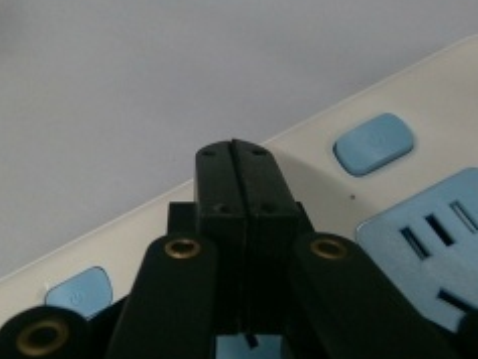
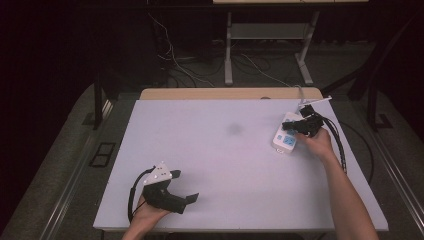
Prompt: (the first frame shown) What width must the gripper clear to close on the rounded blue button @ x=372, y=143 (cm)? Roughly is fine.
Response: 1

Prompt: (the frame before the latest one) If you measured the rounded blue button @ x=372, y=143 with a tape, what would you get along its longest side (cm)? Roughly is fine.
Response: 2

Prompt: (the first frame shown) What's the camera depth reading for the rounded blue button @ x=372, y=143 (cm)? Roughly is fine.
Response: 11

